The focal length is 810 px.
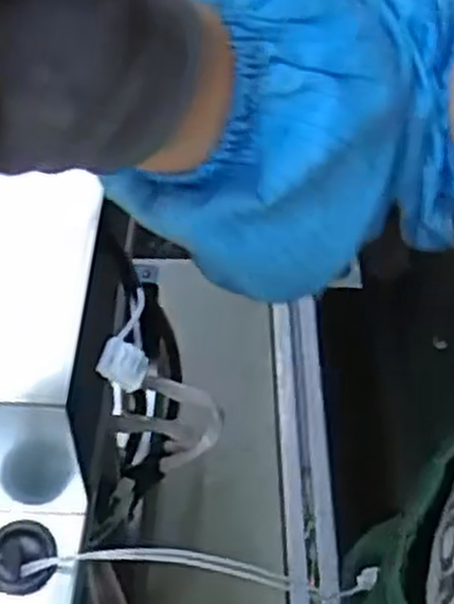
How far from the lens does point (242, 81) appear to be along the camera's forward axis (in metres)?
0.250

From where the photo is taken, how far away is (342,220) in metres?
0.284

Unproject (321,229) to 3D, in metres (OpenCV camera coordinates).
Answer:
(0.033, -0.026, 0.283)

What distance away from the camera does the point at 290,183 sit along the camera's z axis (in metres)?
0.260

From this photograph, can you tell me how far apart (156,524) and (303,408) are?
0.533 feet

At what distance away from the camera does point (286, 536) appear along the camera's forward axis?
69.4 centimetres

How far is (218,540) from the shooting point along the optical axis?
683 millimetres

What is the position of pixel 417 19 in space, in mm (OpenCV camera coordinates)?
(75, -111, 303)

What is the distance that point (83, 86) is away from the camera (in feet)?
0.610

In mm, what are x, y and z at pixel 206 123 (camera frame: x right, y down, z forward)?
(-6, -57, 251)

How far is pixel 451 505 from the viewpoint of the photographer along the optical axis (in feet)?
0.951

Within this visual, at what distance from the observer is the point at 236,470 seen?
0.714 meters

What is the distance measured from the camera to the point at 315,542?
695mm
